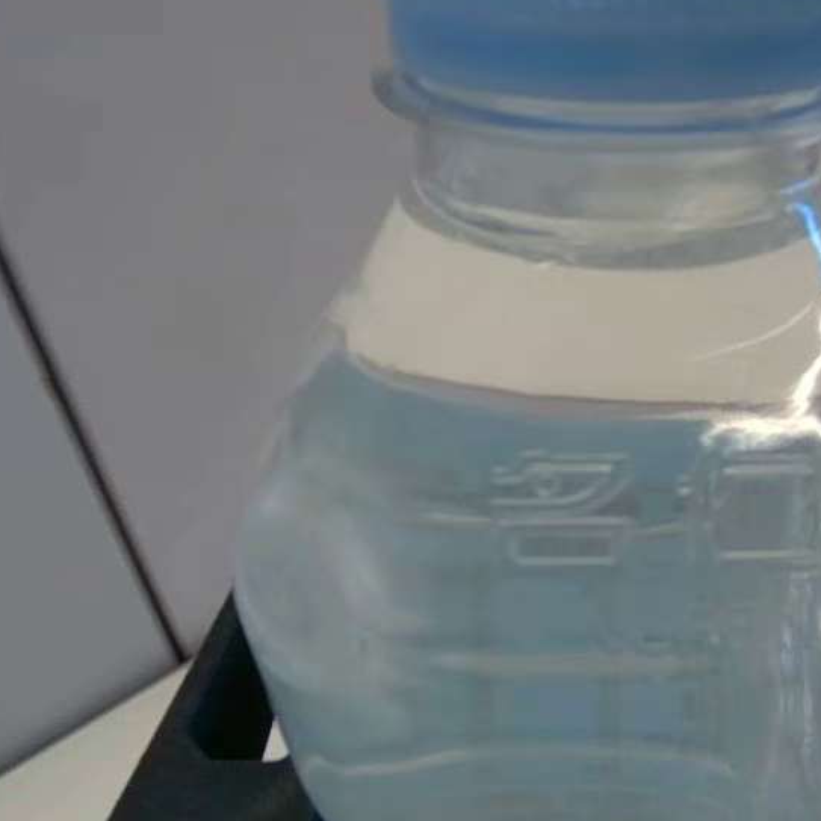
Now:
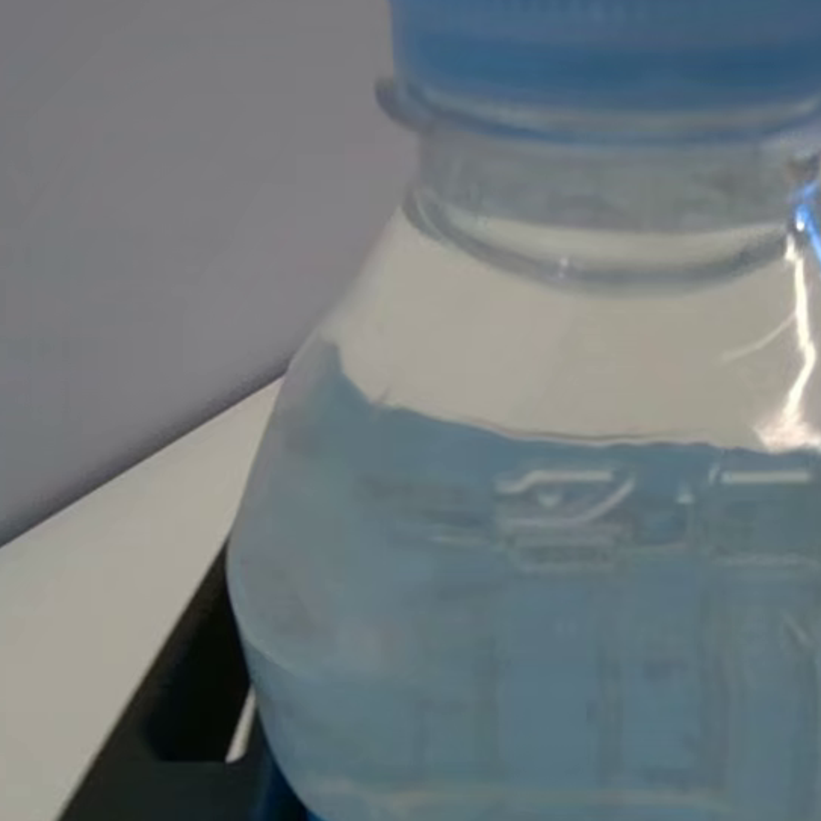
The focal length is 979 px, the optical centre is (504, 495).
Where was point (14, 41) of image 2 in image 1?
[362, 214]
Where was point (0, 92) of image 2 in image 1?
[347, 253]
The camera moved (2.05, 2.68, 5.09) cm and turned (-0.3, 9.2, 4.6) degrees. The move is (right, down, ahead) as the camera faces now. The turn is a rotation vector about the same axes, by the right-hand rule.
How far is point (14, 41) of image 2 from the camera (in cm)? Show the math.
Match in image 1: (362, 214)
Lens distortion: small
With the camera's turn undone = (362, 214) rotated by (0.3, -9.2, -4.6) degrees = (172, 217)
Parallax in y = 217 − 41 = 176 px
Pixels from centre = 217 − 495 = -278 px
Depth = (focal length × move down − pixels from centre × move ahead) ÷ parallax = (979 × 2.68 − (-278) × 5.09) ÷ 176 = (2623.72 − (-1415.02)) ÷ 176 = 4038.74 ÷ 176 = 22.9 cm
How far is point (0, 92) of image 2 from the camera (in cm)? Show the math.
Match in image 1: (347, 253)
Lens distortion: small
With the camera's turn undone = (347, 253) rotated by (0.3, -9.2, -4.6) degrees = (160, 258)
Parallax in y = 258 − 92 = 166 px
Pixels from centre = 258 − 495 = -237 px
Depth = (focal length × move down − pixels from centre × move ahead) ÷ parallax = (979 × 2.68 − (-237) × 5.09) ÷ 166 = (2623.72 − (-1206.33)) ÷ 166 = 3830.05 ÷ 166 = 23.1 cm
